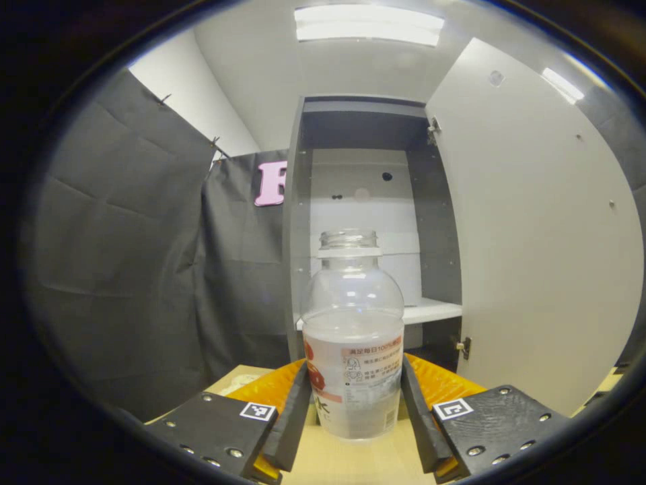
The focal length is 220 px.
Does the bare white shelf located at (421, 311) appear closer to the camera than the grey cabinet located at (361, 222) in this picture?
yes
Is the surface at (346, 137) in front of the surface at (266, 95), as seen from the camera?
yes
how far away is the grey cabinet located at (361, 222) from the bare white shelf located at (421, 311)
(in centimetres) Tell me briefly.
~41 centimetres
